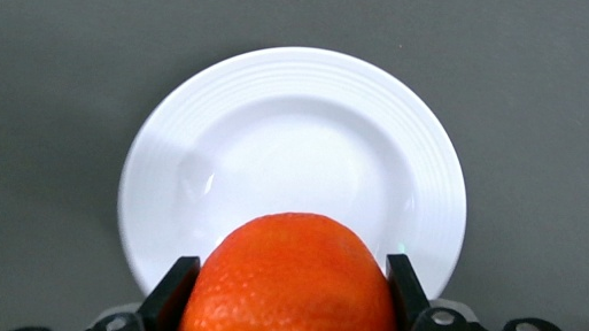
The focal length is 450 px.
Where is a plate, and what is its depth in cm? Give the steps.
Pixel: (279, 130)
Endpoints: (125, 168), (462, 173)
Size in pixels = √((462 - 125)² + (173 - 168)²) = 337 px
True size ≈ 20.6 cm
Depth = focal length × true size / size in pixels = 450 × 20.6 / 337 = 27.5 cm
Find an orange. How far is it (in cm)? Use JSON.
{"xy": [289, 315], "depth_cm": 10.9}
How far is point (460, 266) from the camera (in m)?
0.325
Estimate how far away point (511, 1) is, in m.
0.285
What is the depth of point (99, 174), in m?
0.303
